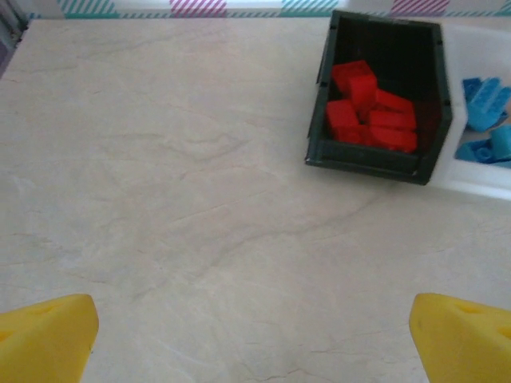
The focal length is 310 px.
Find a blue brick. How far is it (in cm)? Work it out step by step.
Pixel: (501, 135)
Edges: (500, 127), (500, 160)
Size in pixels = 160 − 127 = 33 px
Actual size ≈ 3.4 cm
Distance from the camera = focal length × actual size ÷ size in pixels = 310 × 3.4 ÷ 33 = 31.9 cm
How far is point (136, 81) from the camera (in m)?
0.409
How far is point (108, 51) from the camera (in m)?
0.439
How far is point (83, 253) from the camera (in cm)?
29.6
